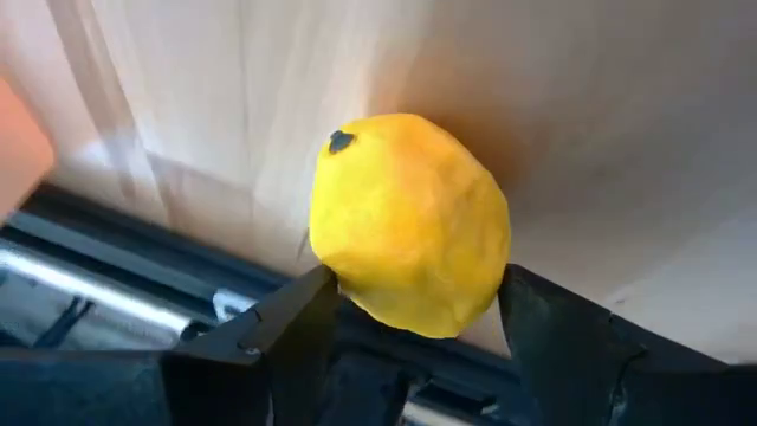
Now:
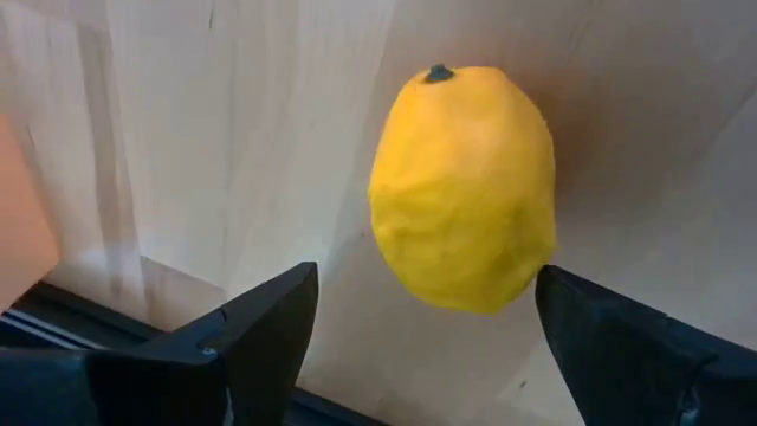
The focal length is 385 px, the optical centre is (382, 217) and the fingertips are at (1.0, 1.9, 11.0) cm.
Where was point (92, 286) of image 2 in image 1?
[101, 190]
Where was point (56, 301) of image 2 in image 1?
[61, 202]
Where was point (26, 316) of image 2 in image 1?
[32, 219]
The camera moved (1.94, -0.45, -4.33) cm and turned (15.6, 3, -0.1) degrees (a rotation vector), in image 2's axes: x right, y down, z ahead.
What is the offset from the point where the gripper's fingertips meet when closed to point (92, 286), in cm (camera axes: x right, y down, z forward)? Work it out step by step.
Same point in image 1: (101, 190)
Lens distortion: small
Corrected for the turn = (101, 190) rotated by (-15.6, -3, 0.1) degrees = (63, 297)
Shift in x = 63 - 92 = -29 px
Pixels from centre = 63 - 382 = -319 px
Depth = (focal length × move right - pixels from centre × move ahead) / shift = (385 × 1.94 - (-319) × (-4.33)) / (-29) = (746.9 - 1381.27) / (-29) = -634.37 / (-29) = 21.9 cm
Right of the camera ≈ -16.7 cm
Down from the camera ≈ 4.0 cm
Offset = (right, down, depth) - fingertips = (-16.7, 4.0, 21.9) - (1.0, 1.9, 11.0) = (-17.7, 2.1, 10.9) cm
If I closed now, would that point be between the fingertips? no
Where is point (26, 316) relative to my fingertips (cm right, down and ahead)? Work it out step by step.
Same point in image 1: (32, 219)
Lens distortion: small
Corrected for the turn = (32, 219) rotated by (-15.6, -3, 0.1) degrees = (-22, 329)
Shift in x = -22 - 26 = -48 px
Pixels from centre = -22 - 382 = -404 px
Depth = (focal length × move right - pixels from centre × move ahead) / shift = (385 × 1.94 - (-404) × (-4.33)) / (-48) = (746.9 - 1749.32) / (-48) = -1002.42 / (-48) = 20.9 cm
Right of the camera ≈ -19.6 cm
Down from the camera ≈ 5.4 cm
Offset = (right, down, depth) - fingertips = (-19.6, 5.4, 20.9) - (1.0, 1.9, 11.0) = (-20.6, 3.5, 9.9) cm
If I closed now, would that point be between the fingertips? no
